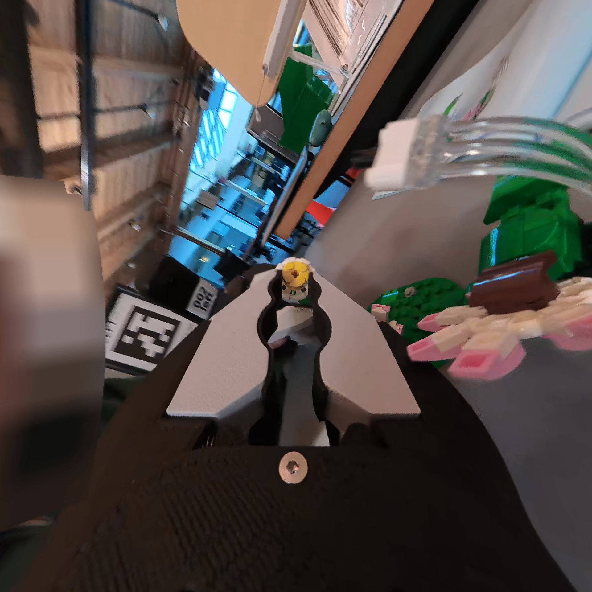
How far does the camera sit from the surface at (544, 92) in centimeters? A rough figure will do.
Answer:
14
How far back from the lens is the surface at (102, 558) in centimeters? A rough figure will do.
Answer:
4
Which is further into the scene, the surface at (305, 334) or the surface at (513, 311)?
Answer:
surface at (305, 334)
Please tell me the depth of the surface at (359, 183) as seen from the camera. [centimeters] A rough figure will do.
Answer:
41
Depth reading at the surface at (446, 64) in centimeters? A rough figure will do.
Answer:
30
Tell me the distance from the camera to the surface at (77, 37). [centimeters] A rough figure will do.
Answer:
241
